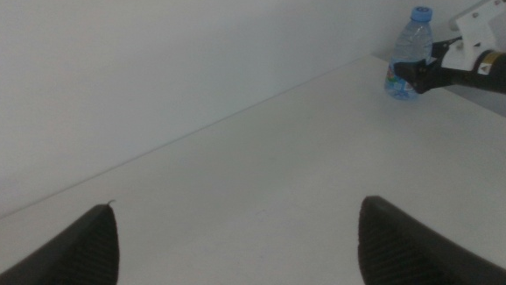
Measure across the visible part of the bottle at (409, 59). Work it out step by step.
True size ≈ 15.9 cm
Edges: (398, 98), (426, 7)
Size in pixels = sqrt((426 - 398)^2 + (98 - 7)^2) = 95 px
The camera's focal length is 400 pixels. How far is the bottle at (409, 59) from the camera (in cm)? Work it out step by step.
Depth = focal length * true size / size in pixels = 400 * 15.9 / 95 = 66.9 cm
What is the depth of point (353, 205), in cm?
56.2
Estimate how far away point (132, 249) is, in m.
0.539
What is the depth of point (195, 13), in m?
0.581
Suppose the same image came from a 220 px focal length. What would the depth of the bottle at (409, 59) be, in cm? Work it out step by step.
Depth = focal length * true size / size in pixels = 220 * 15.9 / 95 = 36.8 cm
